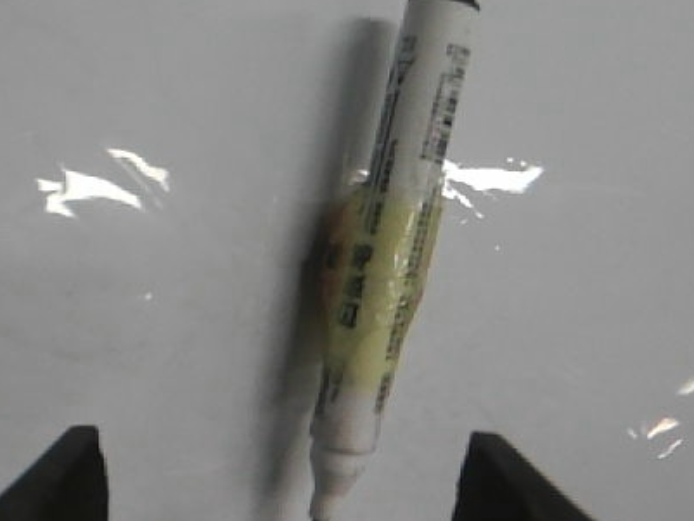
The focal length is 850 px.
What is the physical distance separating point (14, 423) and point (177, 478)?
0.129 feet

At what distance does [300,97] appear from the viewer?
0.19 metres

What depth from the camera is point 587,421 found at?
0.835ft

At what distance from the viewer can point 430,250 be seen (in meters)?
0.20

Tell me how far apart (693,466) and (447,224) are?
0.13 m

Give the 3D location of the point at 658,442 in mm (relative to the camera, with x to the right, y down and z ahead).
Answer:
(95, 55, 271)

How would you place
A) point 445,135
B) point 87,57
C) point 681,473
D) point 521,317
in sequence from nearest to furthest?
point 87,57 → point 445,135 → point 521,317 → point 681,473

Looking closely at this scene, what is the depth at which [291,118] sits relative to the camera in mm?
192

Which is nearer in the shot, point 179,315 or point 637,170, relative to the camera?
point 179,315

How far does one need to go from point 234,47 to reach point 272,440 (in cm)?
9.1

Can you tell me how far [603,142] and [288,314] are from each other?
0.343 feet

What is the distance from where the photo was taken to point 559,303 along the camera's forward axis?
24.3 centimetres

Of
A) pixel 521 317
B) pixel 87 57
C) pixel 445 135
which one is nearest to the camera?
pixel 87 57

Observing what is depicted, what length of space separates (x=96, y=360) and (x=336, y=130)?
0.07 m

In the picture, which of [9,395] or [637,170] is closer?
[9,395]

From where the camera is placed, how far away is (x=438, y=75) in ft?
0.60

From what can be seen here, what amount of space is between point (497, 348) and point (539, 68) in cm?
7.5

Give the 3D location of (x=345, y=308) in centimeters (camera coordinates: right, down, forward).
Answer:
(0.0, 1.1, 18.9)

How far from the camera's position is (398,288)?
18.6 centimetres

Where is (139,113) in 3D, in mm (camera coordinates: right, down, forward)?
(-43, -30, 173)

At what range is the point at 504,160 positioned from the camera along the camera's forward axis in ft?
0.74

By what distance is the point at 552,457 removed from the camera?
250mm

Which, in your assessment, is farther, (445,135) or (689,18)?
(689,18)
